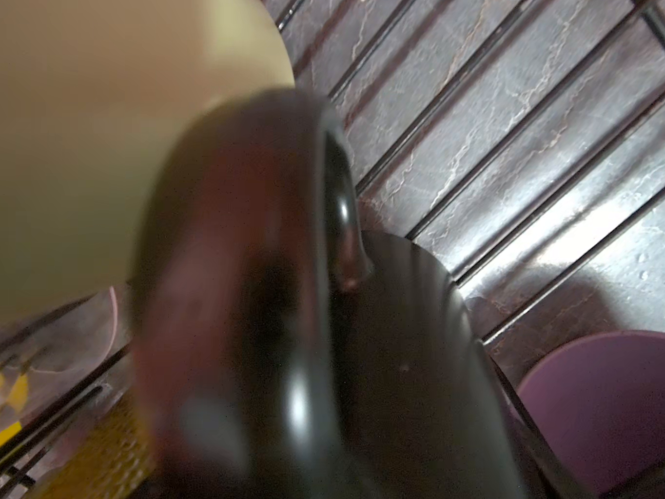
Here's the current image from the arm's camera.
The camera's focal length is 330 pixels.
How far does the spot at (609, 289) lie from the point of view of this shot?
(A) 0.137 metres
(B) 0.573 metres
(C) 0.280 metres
A
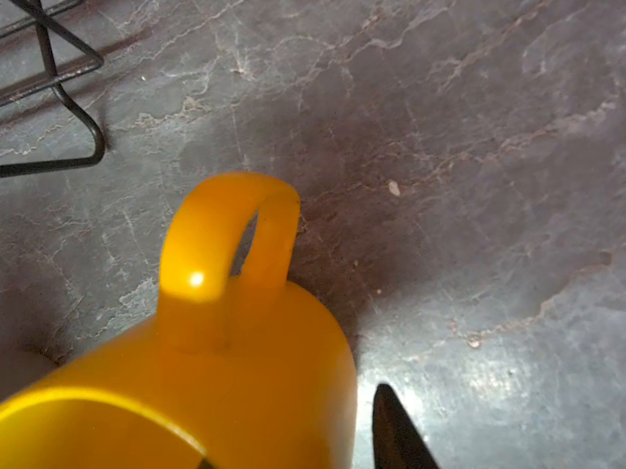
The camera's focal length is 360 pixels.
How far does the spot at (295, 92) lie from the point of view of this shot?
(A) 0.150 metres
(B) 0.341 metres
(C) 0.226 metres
A
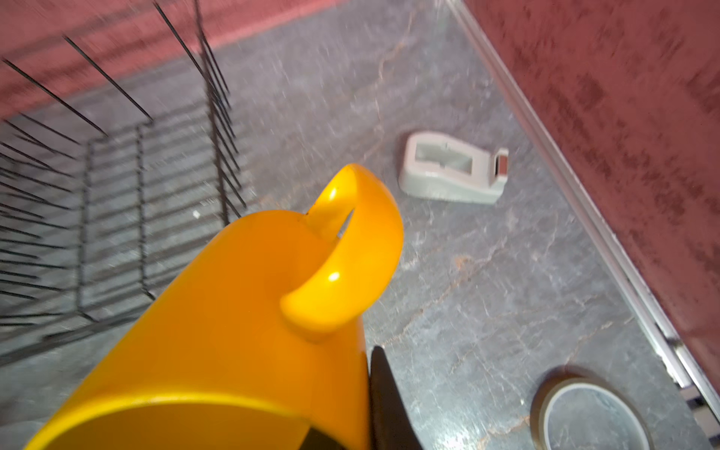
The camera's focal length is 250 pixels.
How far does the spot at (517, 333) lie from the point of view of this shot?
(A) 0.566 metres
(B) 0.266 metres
B
